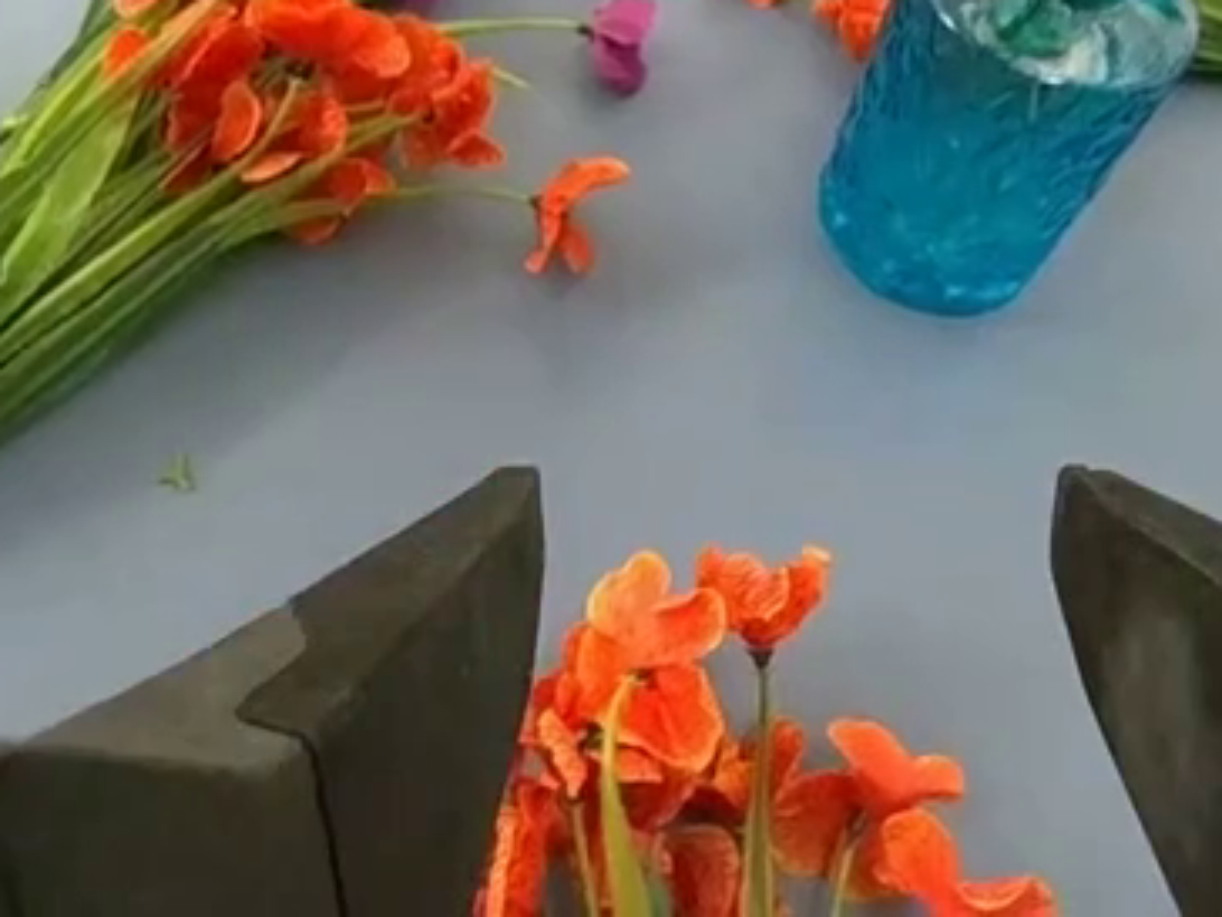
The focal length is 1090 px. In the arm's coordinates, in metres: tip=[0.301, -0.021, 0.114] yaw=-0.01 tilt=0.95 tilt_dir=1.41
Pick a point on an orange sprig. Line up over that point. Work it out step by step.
Orange sprig: at (713, 767)
Going straight down, the gripper lands at: (654, 732)
Error right in the picture ~ 0.012 m
Error up in the picture ~ -0.003 m
Picture right, in the arm's axes = (cos(yaw), sin(yaw)) = (cos(-0.01), sin(-0.01)) = (1.000, -0.010)
Picture up, in the arm's axes = (-sin(yaw), cos(yaw)) = (0.010, 1.000)
Move = error right * picture right + error up * picture up = 0.012 * (1.000, -0.010) + (-0.003) * (0.010, 1.000) = (0.012, -0.003) m
Target = tip + move = (0.301, -0.021) + (0.012, -0.003) = (0.313, -0.024) m
Length of the move = sqrt(0.012**2 + (-0.003)**2) = 0.012 m
Lined up to begin with (within 0.02 m)? 0.012 < 0.02, so yes
